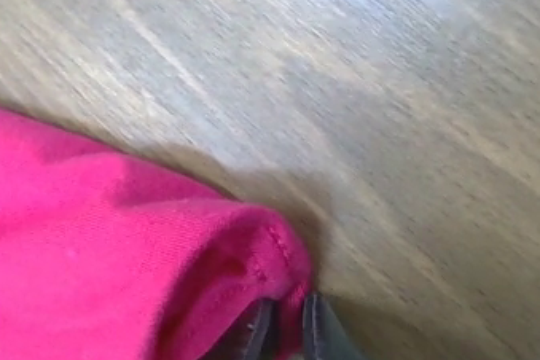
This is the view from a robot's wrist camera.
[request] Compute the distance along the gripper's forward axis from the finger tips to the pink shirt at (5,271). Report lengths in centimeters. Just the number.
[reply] 1.6
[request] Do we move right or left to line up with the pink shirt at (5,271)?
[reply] left
